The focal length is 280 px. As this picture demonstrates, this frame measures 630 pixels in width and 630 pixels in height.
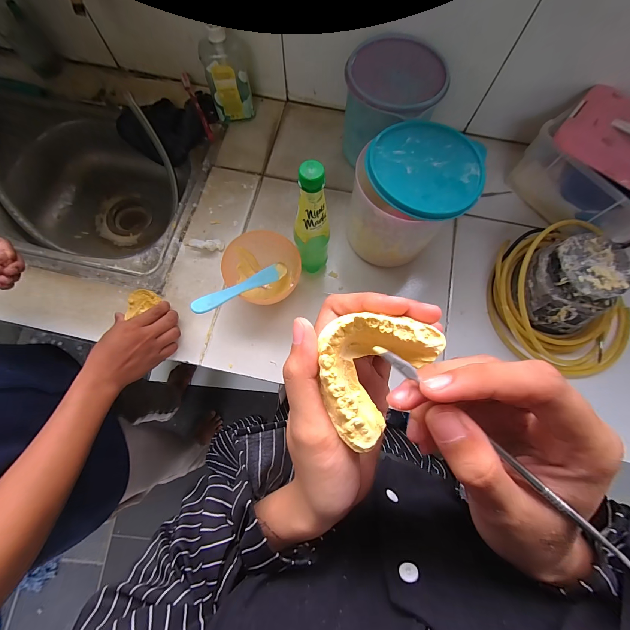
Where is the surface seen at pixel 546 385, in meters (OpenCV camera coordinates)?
(0.086, 0.026, 0.105)

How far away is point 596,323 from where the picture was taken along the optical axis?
0.462 m

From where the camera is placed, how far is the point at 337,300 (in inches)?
6.45

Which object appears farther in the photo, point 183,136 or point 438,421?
point 183,136

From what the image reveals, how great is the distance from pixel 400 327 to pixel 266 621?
180 millimetres

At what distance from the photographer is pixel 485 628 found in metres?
0.144

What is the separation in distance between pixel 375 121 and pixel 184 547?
0.623m

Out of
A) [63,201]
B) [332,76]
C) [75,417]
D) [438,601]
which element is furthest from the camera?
[63,201]

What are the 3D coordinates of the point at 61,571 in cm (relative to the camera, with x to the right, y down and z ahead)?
(-95.1, 96.4, 106.1)

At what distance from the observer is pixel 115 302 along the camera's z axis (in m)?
0.494

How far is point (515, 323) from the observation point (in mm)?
460

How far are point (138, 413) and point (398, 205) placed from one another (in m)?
0.853

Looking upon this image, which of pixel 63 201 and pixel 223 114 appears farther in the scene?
pixel 63 201

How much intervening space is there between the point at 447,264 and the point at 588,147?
0.866ft

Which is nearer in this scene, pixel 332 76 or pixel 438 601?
pixel 438 601

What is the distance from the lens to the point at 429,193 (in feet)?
1.272

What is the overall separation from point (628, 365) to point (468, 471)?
0.678m

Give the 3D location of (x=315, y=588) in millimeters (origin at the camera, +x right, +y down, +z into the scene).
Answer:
(0, 164, 170)

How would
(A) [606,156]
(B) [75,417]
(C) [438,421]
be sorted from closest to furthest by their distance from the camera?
(C) [438,421], (B) [75,417], (A) [606,156]

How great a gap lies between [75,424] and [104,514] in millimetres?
248

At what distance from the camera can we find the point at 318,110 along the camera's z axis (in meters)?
0.627

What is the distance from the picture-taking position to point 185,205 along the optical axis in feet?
1.833

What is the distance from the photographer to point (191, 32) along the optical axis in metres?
0.573
